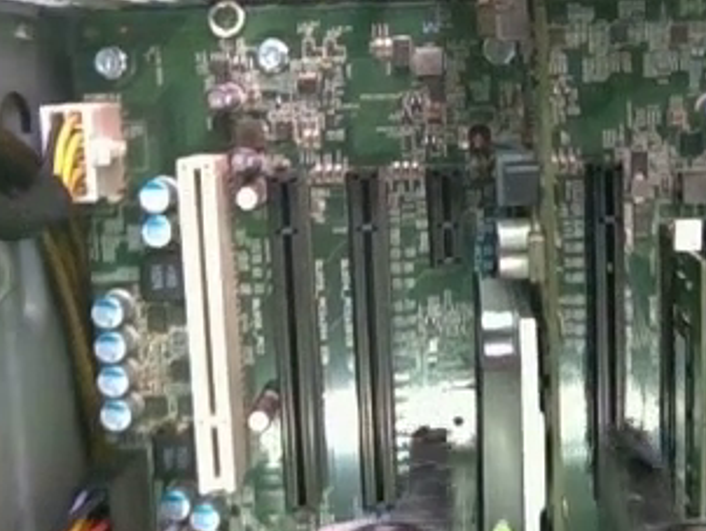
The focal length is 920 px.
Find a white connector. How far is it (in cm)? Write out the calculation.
Position in the image: (87, 162)
Endpoints: (80, 104), (87, 202)
Size in the image = √((87 − 80)² + (202 − 104)²) = 98 px
Real size ≈ 2.3 cm
Depth = focal length × real size / size in the image = 920 × 2.3 / 98 = 21.6 cm
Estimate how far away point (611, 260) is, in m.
0.241
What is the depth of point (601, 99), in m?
0.240
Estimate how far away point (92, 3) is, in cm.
21.5
